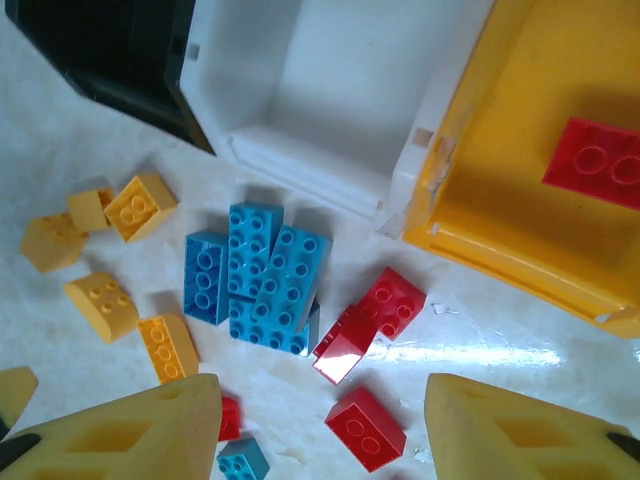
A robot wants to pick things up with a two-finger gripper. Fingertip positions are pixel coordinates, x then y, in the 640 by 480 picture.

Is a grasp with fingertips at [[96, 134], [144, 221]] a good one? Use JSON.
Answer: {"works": false, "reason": "finger_hits_object"}

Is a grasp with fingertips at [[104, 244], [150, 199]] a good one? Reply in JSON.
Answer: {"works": false, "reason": "finger_hits_object"}

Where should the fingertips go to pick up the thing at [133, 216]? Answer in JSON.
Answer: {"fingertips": [[128, 179], [167, 236]]}

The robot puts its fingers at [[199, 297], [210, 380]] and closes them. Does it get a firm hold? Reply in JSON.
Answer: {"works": false, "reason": "slips"}

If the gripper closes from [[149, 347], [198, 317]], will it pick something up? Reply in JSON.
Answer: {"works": true}

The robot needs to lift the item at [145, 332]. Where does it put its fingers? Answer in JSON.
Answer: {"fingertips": [[171, 296], [181, 376]]}

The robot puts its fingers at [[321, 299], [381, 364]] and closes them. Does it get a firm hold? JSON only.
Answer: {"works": true}

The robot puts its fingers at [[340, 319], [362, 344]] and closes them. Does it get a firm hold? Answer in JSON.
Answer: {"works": false, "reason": "too_narrow"}

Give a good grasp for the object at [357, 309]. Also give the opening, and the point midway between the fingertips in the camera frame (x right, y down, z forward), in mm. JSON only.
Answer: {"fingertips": [[338, 291], [404, 355]], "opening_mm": 57, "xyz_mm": [32, 50, 250]}

